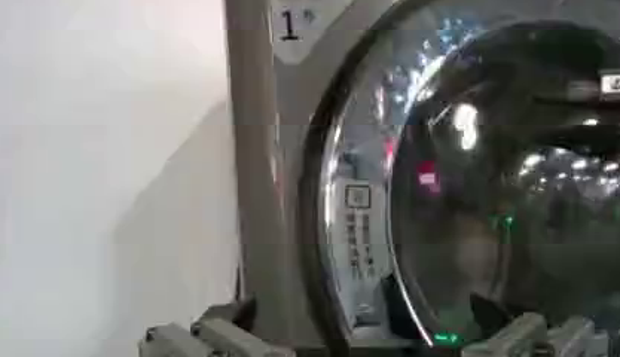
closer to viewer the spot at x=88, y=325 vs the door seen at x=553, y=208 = door seen at x=553, y=208
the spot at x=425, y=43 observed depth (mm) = 541
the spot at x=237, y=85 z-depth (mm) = 525
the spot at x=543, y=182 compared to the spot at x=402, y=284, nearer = spot at x=402, y=284
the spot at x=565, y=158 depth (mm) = 563
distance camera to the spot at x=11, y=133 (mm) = 1130
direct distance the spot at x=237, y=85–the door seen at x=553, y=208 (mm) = 390
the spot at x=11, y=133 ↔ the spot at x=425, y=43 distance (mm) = 984
